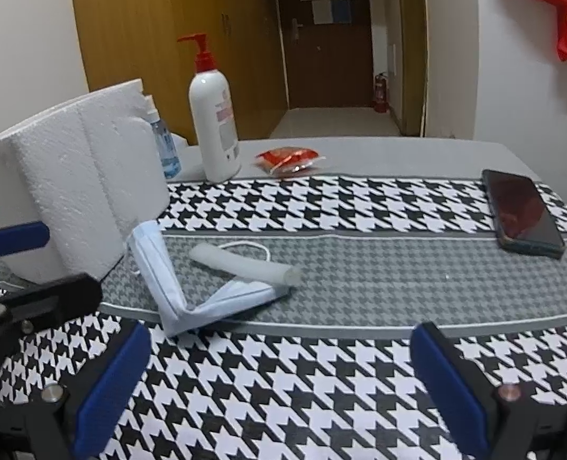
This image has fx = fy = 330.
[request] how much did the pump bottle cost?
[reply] can't tell from the photo
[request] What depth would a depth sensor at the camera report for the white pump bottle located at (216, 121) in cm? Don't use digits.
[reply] Thirty-eight centimetres.
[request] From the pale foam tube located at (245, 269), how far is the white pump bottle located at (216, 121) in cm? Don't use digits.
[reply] Twenty-two centimetres.
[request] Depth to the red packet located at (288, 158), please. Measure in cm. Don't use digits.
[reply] Forty-one centimetres.
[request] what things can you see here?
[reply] there's a face mask, a pale tube, a white bottle with a red pump, a small clear bluish bottle, a red packet, a phone, a white foam block and a patterned tablecloth.
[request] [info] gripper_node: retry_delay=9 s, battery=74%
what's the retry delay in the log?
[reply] 9 s
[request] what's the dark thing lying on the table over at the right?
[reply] it's a phone lying flat on the tablecloth.
